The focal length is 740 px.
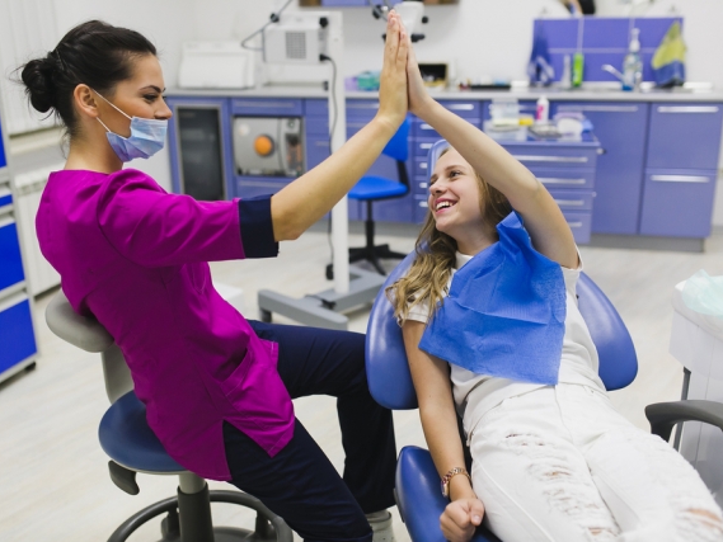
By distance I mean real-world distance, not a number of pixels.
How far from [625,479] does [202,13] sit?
17.0 feet

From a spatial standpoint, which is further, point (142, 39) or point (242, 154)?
point (242, 154)

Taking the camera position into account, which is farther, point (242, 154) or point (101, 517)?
point (242, 154)

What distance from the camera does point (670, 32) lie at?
4573mm

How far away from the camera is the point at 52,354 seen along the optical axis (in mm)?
3212

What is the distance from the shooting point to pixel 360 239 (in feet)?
16.3

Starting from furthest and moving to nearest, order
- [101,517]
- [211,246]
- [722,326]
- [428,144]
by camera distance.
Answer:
[428,144]
[101,517]
[722,326]
[211,246]

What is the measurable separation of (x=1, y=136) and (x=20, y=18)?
4.26ft

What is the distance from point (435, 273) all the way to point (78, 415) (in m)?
1.71

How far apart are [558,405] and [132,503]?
142 cm

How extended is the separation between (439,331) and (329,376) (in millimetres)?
319

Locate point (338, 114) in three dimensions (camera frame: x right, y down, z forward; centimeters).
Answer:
(-10, -67, 317)

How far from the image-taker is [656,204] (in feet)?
14.7

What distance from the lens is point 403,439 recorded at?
251 cm

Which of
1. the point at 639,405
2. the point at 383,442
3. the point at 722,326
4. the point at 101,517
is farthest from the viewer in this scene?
the point at 639,405

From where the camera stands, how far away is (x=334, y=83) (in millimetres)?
3173

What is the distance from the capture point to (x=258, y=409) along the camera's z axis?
141 centimetres

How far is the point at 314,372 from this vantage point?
1693 mm

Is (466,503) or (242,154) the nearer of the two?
(466,503)

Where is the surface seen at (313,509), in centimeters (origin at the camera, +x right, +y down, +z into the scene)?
(-9, 45, 141)

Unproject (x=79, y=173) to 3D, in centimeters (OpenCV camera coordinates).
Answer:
(-50, -17, 131)

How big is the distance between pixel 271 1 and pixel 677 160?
3.00m

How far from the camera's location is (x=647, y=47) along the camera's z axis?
186 inches
